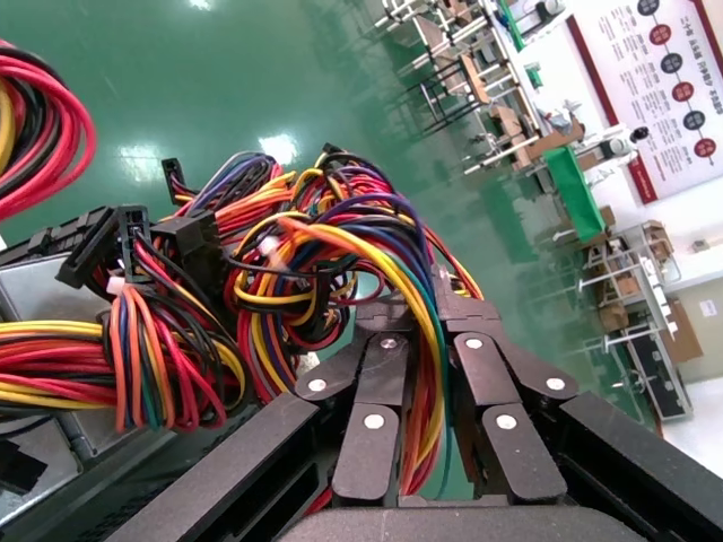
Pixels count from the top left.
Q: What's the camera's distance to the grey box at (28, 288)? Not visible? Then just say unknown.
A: 0.15 metres
